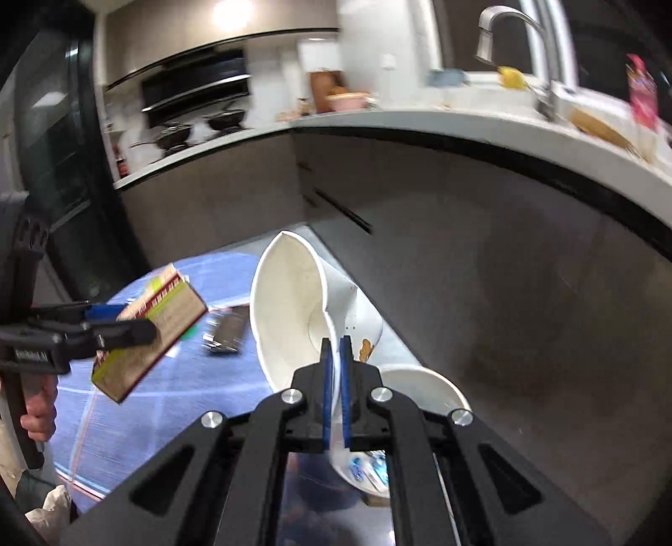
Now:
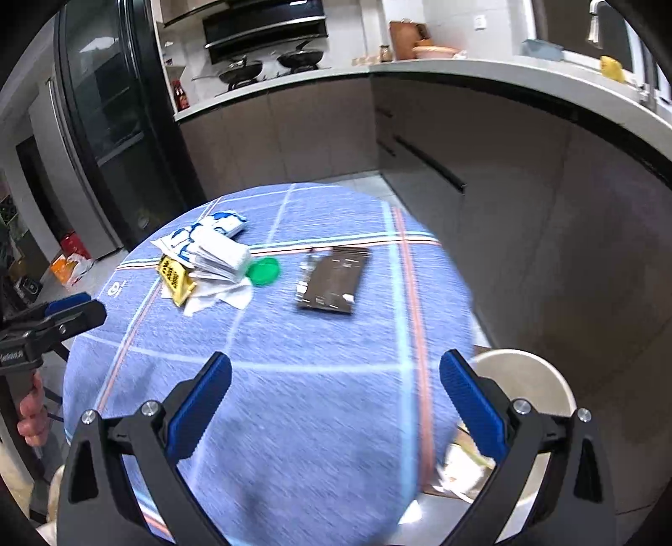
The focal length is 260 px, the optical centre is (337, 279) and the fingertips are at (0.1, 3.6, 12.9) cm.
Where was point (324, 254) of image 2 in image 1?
[225, 312]
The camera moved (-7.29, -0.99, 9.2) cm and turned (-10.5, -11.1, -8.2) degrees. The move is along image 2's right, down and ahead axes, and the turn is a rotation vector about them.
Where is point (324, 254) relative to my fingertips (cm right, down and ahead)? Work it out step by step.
Match in image 1: (225, 312)
Lens distortion: too large to triangulate
Estimated depth ≈ 26.2 cm
Right of the camera = (x − centre x) × depth ÷ focal length = (324 − 337) × 26.2 ÷ 260 = -1.3 cm
Down from the camera = (y − centre y) × depth ÷ focal length = (254 − 279) × 26.2 ÷ 260 = -2.5 cm
From the fingertips = (right, down, depth) − fingertips = (-1.3, -2.5, 26.2) − (0.1, 3.6, 12.9) = (-1.4, -6.1, 13.3) cm
Between the fingers? no
